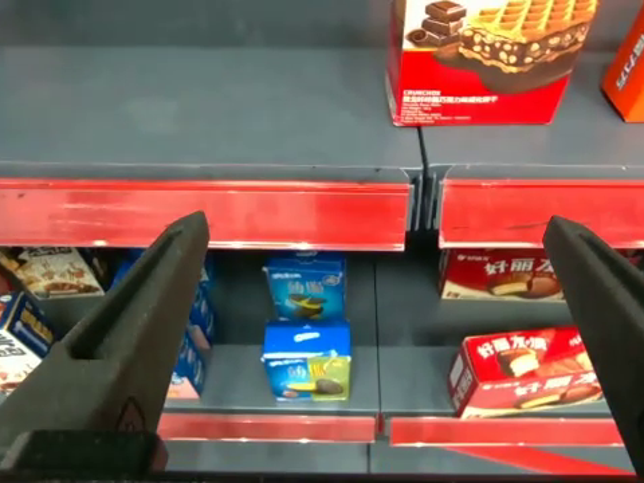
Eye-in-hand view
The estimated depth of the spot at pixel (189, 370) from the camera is 0.54m.
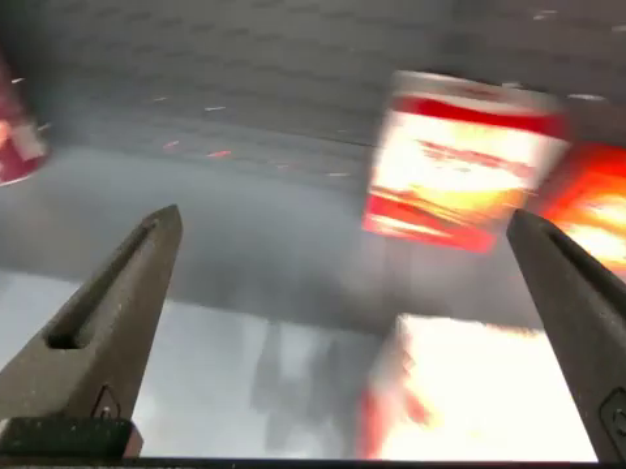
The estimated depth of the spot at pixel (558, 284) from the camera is 0.10m.
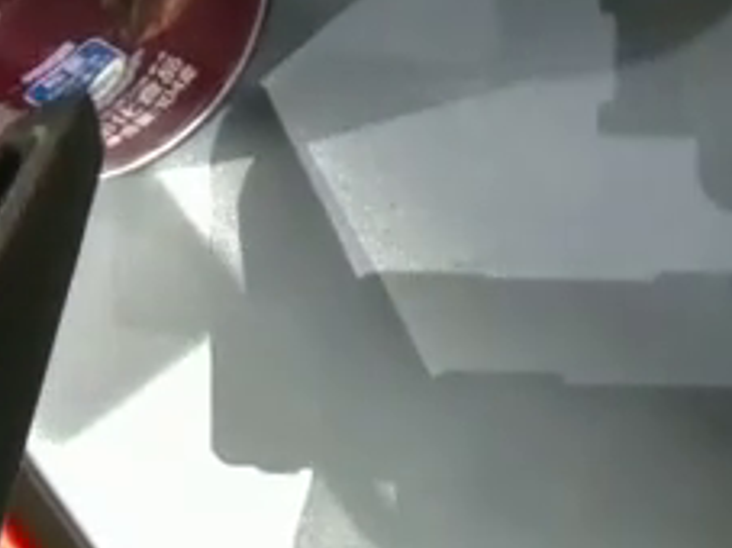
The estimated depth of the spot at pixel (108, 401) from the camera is 0.17m.
